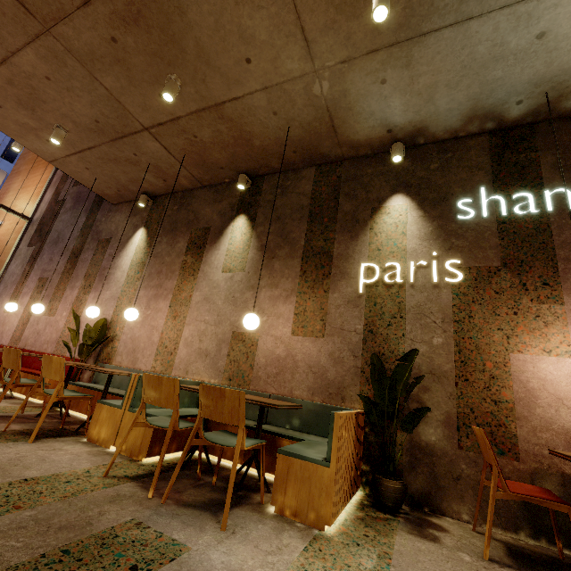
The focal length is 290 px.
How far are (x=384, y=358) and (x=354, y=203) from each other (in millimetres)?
2341

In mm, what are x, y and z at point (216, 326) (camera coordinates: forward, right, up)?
(4633, -1122, -659)

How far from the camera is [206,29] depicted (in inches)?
129

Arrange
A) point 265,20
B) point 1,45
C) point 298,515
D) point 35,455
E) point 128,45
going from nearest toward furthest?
point 298,515 < point 35,455 < point 265,20 < point 128,45 < point 1,45

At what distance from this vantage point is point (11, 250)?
891 centimetres

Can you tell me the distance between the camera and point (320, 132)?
434 cm

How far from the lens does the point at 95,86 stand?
419 cm

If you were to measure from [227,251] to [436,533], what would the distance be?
448cm

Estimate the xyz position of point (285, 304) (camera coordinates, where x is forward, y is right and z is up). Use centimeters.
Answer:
(426, -1, -29)

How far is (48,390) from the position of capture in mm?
3412

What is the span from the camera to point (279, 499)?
225 cm

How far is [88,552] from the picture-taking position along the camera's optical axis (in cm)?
146

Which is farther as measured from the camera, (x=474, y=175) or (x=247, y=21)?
(x=474, y=175)

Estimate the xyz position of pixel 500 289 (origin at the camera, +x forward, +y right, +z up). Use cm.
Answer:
(321, 241, -5)

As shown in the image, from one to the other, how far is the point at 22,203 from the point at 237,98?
10299 millimetres

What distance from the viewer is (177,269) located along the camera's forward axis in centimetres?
548

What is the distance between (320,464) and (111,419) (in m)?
2.46

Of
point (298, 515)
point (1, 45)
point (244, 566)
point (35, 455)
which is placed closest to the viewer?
point (244, 566)

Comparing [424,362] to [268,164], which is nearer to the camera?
[424,362]

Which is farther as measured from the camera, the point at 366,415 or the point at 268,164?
the point at 268,164

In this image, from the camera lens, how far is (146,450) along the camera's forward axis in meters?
2.91

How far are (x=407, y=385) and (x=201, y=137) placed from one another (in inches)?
189

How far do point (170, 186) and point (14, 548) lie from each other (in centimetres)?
606
